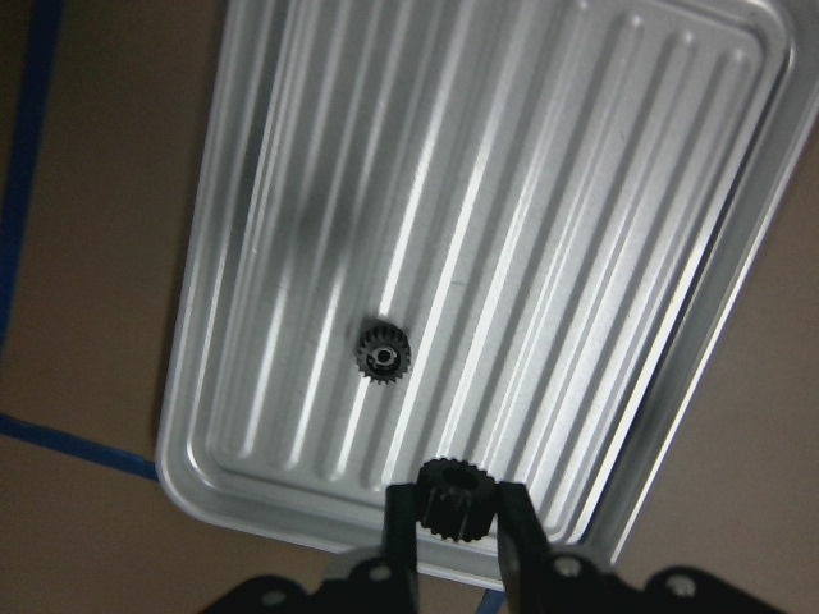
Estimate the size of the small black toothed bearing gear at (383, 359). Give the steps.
Real size ≈ 2.7 cm
Edges: (383, 322), (383, 381)
Size in pixels = 381 - 322 = 59 px
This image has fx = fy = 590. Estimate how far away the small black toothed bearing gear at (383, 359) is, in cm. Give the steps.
Depth = focal length × real size / size in pixels = 590 × 2.7 / 59 = 27.0 cm
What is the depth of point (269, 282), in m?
0.270
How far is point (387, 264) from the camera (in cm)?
26.8
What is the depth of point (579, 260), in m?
0.268
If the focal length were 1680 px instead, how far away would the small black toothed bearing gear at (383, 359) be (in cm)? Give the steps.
Depth = focal length × real size / size in pixels = 1680 × 2.7 / 59 = 76.9 cm
